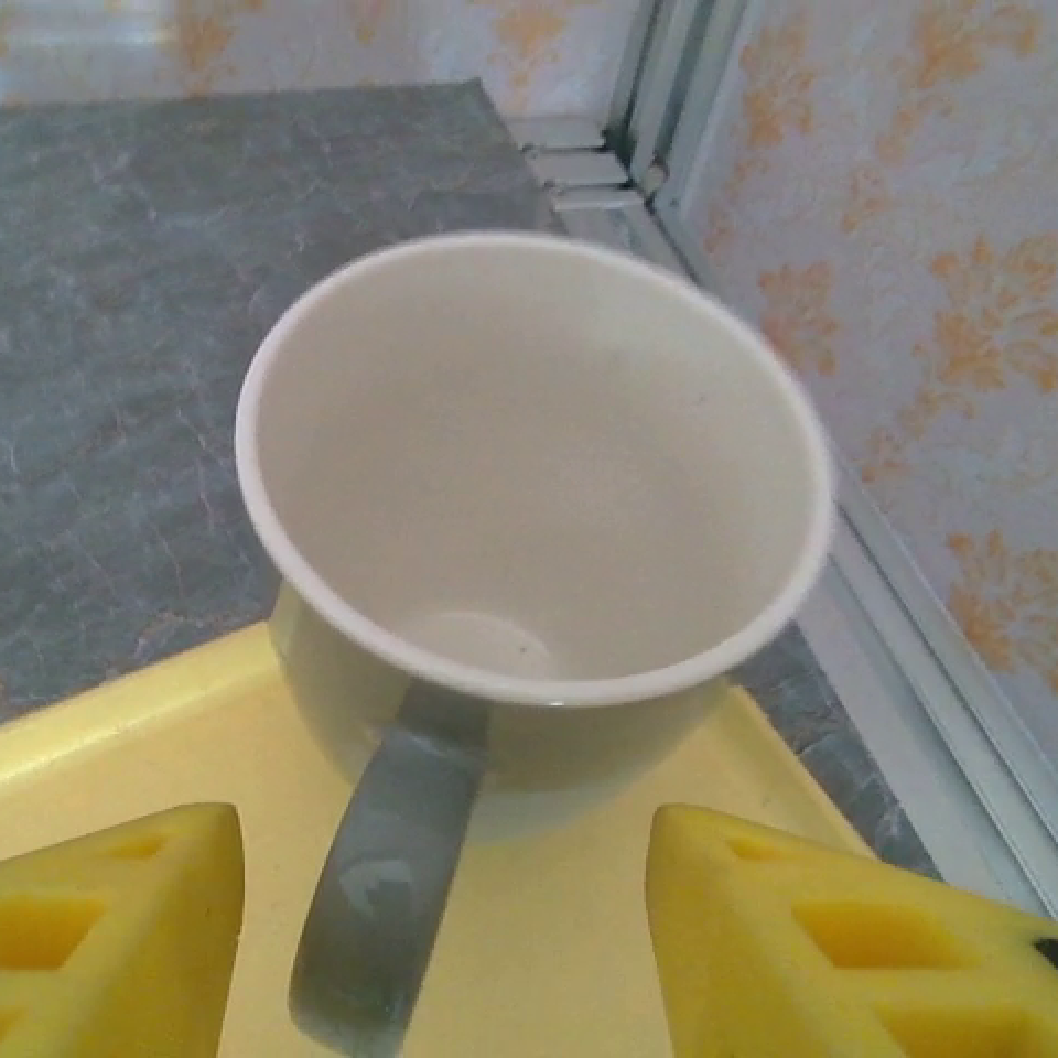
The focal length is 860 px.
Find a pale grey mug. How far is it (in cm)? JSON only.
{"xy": [541, 505], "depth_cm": 16.9}
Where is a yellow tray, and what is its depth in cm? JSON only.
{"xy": [65, 770], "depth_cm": 18.3}
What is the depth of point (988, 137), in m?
0.253
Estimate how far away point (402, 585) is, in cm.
18.3
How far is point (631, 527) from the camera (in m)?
0.158
